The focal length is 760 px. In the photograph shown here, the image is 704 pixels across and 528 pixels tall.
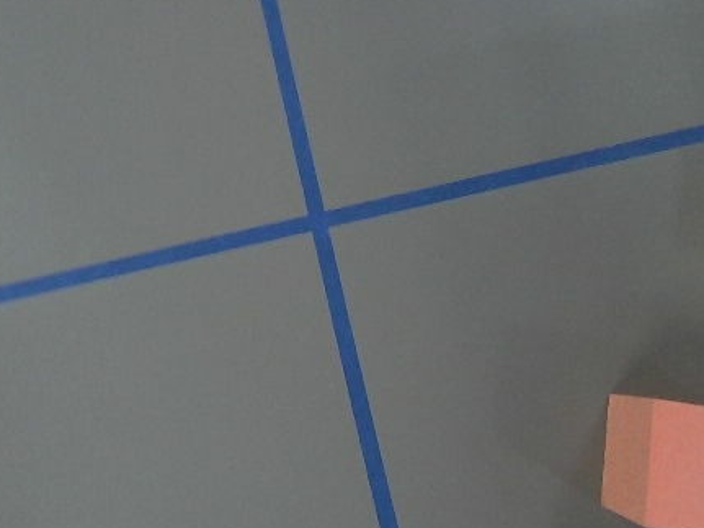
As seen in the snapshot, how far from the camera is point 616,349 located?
17.54 inches

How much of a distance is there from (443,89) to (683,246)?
0.166m

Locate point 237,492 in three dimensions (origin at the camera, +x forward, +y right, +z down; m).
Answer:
(0.425, -0.065, 0.129)

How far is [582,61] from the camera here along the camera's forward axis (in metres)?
0.470

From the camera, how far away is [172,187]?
449mm

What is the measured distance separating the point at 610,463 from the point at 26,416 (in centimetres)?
32.7

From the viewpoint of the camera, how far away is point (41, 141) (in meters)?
0.450

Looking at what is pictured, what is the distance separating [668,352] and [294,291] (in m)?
0.215

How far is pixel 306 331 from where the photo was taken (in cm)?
44.0

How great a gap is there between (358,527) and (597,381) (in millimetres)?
157

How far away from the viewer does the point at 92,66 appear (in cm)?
45.8

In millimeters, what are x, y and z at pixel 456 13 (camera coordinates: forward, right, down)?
(472, 64, -154)

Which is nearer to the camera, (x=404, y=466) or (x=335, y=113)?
(x=404, y=466)

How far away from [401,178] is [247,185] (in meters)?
0.092

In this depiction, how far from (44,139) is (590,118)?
33.0cm

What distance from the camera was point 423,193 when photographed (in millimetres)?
454

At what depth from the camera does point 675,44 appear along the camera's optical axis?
47.4cm

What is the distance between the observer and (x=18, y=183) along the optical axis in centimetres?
44.5

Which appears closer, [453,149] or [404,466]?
[404,466]

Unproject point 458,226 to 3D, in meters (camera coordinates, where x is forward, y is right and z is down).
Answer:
(0.452, 0.062, -0.022)
